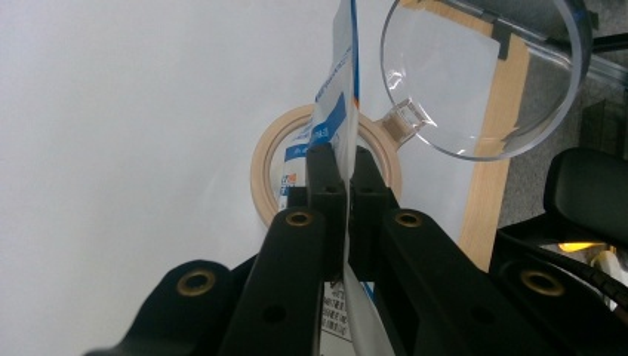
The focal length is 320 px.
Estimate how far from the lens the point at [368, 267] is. approximately 8.8 centimeters
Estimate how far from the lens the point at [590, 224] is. approximately 32.5 centimeters
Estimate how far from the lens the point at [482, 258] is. approximately 27.5 centimeters
